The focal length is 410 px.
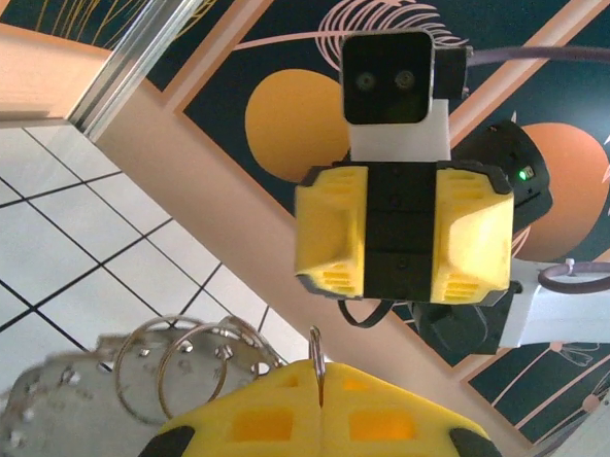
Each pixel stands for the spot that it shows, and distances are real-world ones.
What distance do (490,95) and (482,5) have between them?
12.6 centimetres

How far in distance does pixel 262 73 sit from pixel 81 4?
25.0cm

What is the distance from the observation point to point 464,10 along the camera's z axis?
0.586 meters

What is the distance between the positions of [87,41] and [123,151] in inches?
7.48

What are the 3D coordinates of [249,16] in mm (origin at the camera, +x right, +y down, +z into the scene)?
(-82, -318, 614)

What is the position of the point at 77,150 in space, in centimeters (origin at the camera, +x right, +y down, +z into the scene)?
(-31.2, -10.7, 56.3)

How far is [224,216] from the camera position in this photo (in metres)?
0.707

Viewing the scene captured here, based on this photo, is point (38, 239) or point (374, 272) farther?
point (38, 239)

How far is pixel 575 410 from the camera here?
0.752 meters

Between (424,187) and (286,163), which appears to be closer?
(424,187)

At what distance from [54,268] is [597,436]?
54.6 cm

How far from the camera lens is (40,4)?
433 millimetres

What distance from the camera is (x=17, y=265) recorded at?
360 millimetres

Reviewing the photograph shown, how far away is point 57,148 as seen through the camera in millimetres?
529

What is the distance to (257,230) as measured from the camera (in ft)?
2.324

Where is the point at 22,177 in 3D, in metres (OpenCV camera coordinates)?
(-0.306, -0.055, 0.444)

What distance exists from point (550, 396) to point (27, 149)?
93.1cm

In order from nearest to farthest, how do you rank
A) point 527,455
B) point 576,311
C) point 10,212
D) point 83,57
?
1. point 576,311
2. point 10,212
3. point 83,57
4. point 527,455

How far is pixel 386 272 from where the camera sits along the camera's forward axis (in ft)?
0.657

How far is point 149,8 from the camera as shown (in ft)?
1.937

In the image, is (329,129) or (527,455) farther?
(527,455)

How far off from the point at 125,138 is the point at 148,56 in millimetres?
140

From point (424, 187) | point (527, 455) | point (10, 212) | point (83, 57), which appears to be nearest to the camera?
point (424, 187)
